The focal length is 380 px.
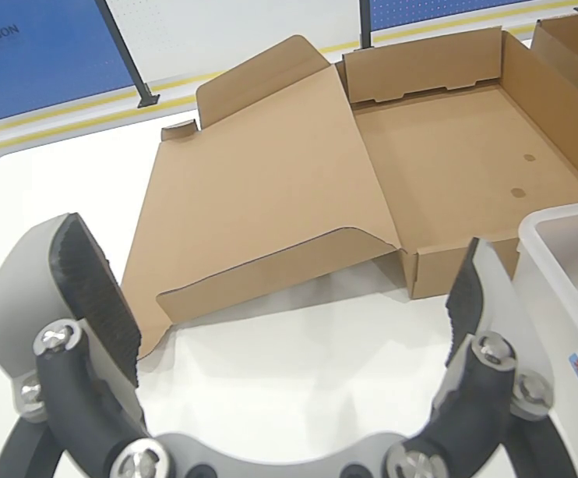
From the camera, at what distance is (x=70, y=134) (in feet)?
7.70

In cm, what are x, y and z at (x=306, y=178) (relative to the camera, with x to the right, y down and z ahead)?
(1.7, -5.8, 36.1)

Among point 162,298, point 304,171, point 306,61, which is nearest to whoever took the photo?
point 162,298

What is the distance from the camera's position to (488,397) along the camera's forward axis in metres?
0.08

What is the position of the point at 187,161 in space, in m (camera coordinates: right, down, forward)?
(-0.132, -0.100, 0.479)

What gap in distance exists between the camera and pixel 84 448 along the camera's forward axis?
64mm

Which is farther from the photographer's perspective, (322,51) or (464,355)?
(322,51)

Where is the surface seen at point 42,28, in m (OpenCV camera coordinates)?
(-1.469, -1.249, 2.059)

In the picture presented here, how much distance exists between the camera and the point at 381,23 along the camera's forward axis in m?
2.25

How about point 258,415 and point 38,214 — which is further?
point 38,214

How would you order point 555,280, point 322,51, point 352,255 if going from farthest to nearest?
point 322,51, point 352,255, point 555,280

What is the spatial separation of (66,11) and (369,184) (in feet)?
8.22

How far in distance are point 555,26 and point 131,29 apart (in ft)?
7.66

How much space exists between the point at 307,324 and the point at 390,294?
0.08 m

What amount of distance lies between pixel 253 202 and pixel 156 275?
121 millimetres

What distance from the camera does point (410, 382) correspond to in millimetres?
280

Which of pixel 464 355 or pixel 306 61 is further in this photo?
pixel 306 61

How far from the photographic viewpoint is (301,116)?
1.405 feet

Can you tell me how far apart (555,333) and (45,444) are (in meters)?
0.24

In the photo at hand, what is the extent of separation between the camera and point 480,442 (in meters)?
0.07

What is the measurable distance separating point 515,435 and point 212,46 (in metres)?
2.57

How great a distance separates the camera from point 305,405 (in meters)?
0.28

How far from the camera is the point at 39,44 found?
2.12m
